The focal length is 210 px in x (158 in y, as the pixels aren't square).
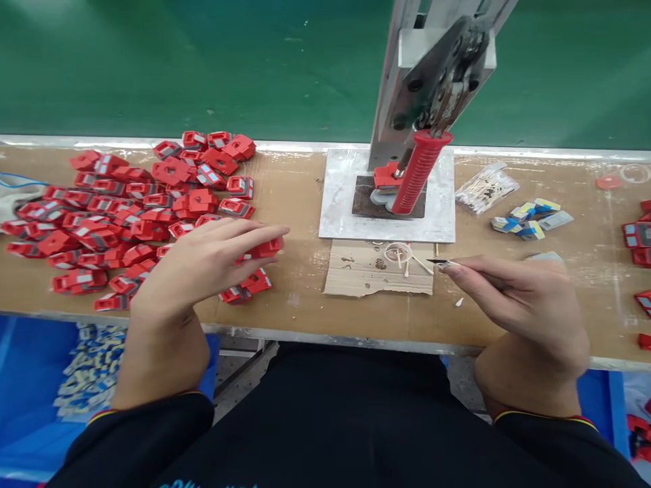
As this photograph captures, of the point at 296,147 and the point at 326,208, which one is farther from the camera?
the point at 296,147

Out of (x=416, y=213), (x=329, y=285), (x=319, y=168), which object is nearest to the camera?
(x=416, y=213)

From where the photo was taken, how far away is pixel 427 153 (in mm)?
140

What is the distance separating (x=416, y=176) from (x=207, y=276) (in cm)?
20.4

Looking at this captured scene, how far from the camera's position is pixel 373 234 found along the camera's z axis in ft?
1.01

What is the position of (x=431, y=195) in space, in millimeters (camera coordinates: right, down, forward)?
(162, -98, 313)

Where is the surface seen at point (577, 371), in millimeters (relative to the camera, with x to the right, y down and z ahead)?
(215, 145, 168)

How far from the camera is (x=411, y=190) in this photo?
0.561 ft

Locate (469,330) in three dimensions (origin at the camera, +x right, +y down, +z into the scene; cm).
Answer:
(20.6, 16.4, 28.9)

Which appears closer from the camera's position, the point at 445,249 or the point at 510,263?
the point at 510,263

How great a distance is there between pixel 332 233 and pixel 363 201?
7.5 centimetres

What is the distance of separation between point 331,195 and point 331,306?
0.739ft

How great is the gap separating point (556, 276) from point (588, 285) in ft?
0.90

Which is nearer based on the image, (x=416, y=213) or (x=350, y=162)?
(x=416, y=213)

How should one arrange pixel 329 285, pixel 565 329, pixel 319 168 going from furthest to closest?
pixel 319 168 > pixel 329 285 > pixel 565 329

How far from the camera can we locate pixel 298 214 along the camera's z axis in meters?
0.35

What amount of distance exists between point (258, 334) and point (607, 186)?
61.2cm

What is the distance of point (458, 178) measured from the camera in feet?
1.09

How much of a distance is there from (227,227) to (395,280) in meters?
0.24

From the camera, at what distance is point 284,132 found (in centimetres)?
38.7

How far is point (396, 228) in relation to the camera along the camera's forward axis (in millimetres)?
308

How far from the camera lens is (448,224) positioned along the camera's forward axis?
0.992ft

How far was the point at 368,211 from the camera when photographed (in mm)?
296
